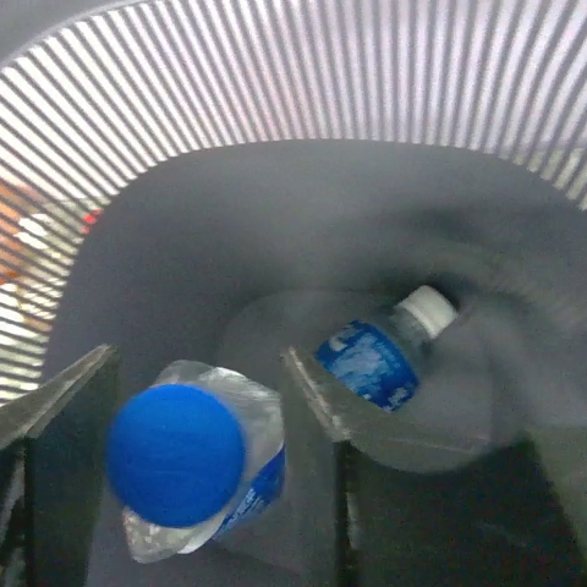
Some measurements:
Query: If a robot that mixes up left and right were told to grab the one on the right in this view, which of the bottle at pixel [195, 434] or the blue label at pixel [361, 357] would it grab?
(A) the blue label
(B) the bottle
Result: (B) the bottle
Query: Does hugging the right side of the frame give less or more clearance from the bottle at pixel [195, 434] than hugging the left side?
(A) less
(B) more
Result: (B) more
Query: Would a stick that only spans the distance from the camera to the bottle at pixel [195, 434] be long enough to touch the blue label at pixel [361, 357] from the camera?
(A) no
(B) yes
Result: (A) no
